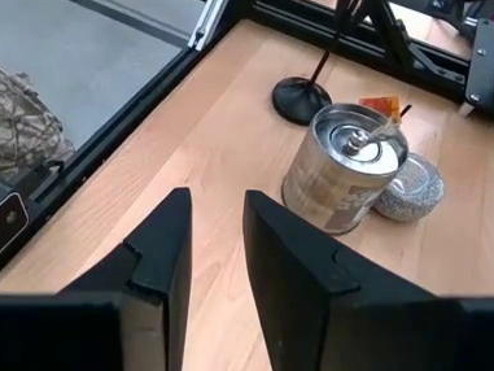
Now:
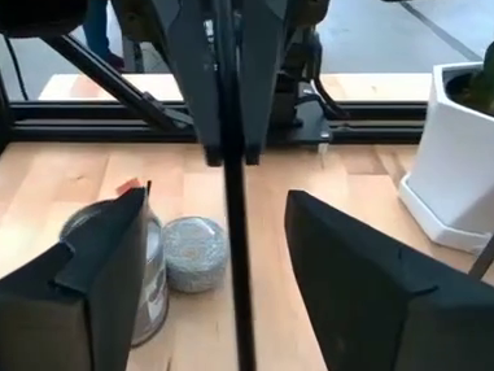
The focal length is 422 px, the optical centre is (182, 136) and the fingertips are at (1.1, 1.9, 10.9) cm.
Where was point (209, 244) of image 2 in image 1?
[426, 184]
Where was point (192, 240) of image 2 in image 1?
[410, 174]
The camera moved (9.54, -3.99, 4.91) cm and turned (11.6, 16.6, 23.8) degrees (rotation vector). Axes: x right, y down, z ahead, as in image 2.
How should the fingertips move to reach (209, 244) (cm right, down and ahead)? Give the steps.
Same point in image 1: (426, 184)
Lens distortion: small
With the camera's turn undone = (426, 184) rotated by (-11.6, -16.6, -23.8) degrees = (304, 190)
Shift in x = 304 - 209 = 95 px
Pixels from centre = 304 - 182 = 122 px
Depth = (focal length * move right - pixels from centre * move ahead) / shift = (422 * 9.54 - 122 * 4.91) / 95 = (4025.88 - 599.02) / 95 = 3426.86 / 95 = 36.1 cm
Right of the camera = (x - centre x) * depth / focal length = (209 - 182) * 36.1 / 422 = 2.3 cm
Down from the camera = (y - centre y) * depth / focal length = (244 - 136) * 36.1 / 422 = 9.2 cm
From the fingertips = (right, down, depth) - fingertips = (2.3, 9.2, 36.1) - (1.1, 1.9, 10.9) = (1.2, 7.3, 25.2) cm
Between the fingers? no
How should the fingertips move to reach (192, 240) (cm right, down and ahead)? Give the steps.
Same point in image 1: (410, 174)
Lens distortion: small
With the camera's turn undone = (410, 174) rotated by (-11.6, -16.6, -23.8) degrees = (288, 187)
Shift in x = 288 - 192 = 96 px
Pixels from centre = 288 - 182 = 106 px
Depth = (focal length * move right - pixels from centre * move ahead) / shift = (422 * 9.54 - 106 * 4.91) / 96 = (4025.88 - 520.46) / 96 = 3505.42 / 96 = 36.5 cm
Right of the camera = (x - centre x) * depth / focal length = (192 - 182) * 36.5 / 422 = 0.9 cm
Down from the camera = (y - centre y) * depth / focal length = (240 - 136) * 36.5 / 422 = 9.0 cm
From the fingertips = (right, down, depth) - fingertips = (0.9, 9.0, 36.5) - (1.1, 1.9, 10.9) = (-0.2, 7.1, 25.6) cm
Between the fingers? no
